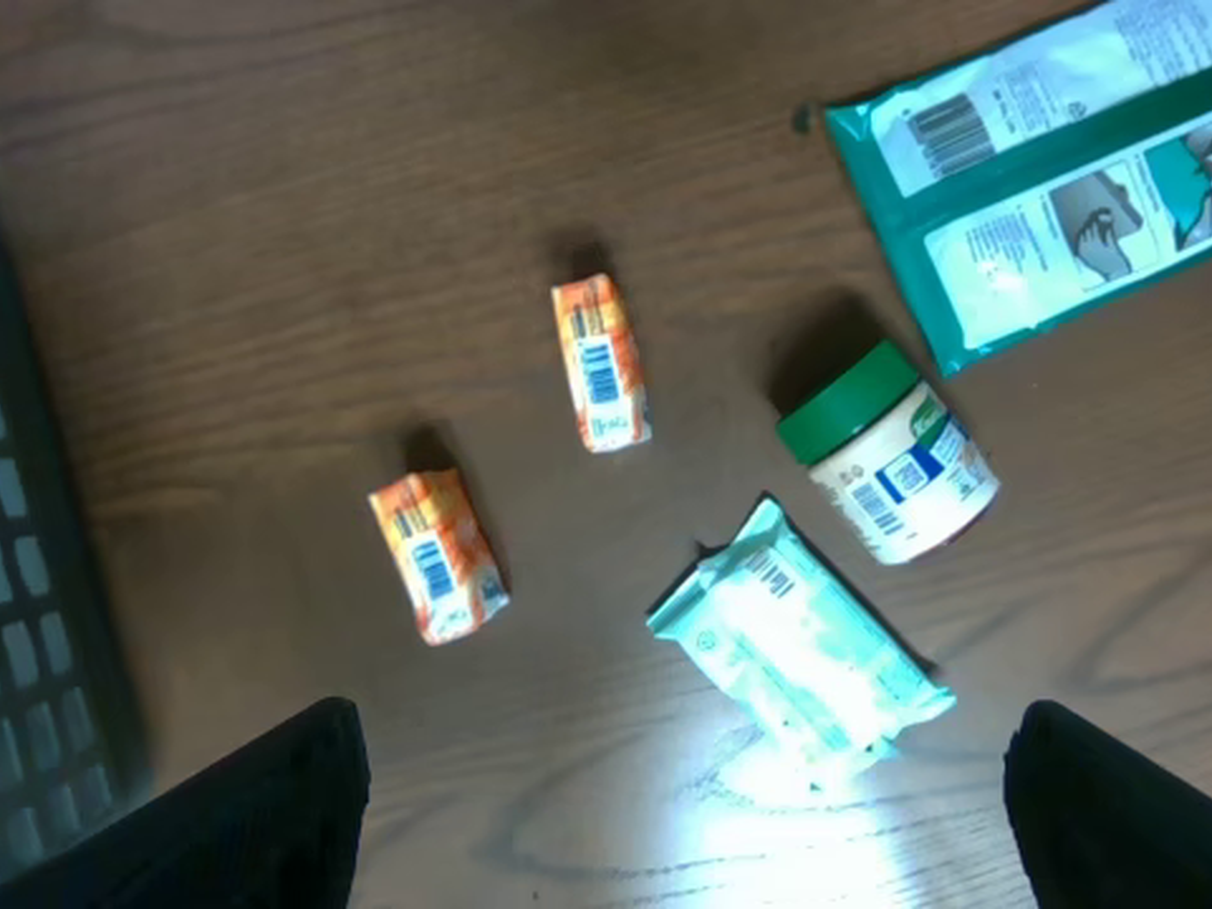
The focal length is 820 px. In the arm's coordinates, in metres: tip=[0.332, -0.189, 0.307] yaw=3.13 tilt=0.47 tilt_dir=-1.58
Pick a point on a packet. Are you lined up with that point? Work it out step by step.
Packet: at (761, 614)
Going straight down, the gripper lands at: (677, 528)
Error right in the picture ~ 0.040 m
Error up in the picture ~ -0.039 m
Picture right, in the arm's axes = (cos(yaw), sin(yaw)) = (cos(3.13), sin(3.13)) = (-1.000, 0.012)
Picture up, in the arm's axes = (-sin(yaw), cos(yaw)) = (-0.012, -1.000)
Move = error right * picture right + error up * picture up = 0.040 * (-1.000, 0.012) + (-0.039) * (-0.012, -1.000) = (-0.040, 0.039) m
Goal = tip + move = (0.332, -0.189) + (-0.040, 0.039) = (0.292, -0.150) m
Length of the move = sqrt((-0.040)**2 + 0.039**2) = 0.056 m
Lined up (within 0.02 m)? 0.056 >= 0.02, so no
